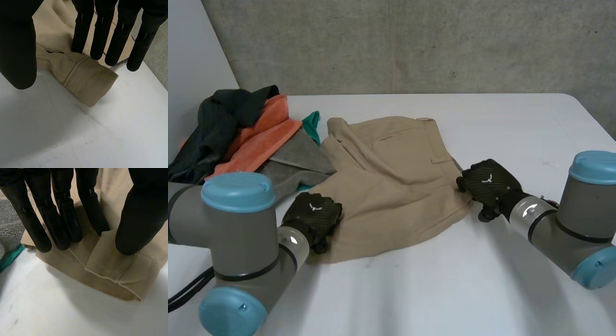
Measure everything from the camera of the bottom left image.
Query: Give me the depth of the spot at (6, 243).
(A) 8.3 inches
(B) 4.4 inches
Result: A
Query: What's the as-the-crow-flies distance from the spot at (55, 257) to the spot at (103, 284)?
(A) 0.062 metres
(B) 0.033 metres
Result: A
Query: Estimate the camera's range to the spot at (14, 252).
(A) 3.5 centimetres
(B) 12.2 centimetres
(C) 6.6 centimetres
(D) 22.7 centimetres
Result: D
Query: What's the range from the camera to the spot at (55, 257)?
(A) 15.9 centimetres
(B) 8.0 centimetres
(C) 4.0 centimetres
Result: A
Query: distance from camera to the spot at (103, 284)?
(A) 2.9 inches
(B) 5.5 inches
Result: B
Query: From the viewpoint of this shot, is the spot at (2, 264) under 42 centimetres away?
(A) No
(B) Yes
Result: B
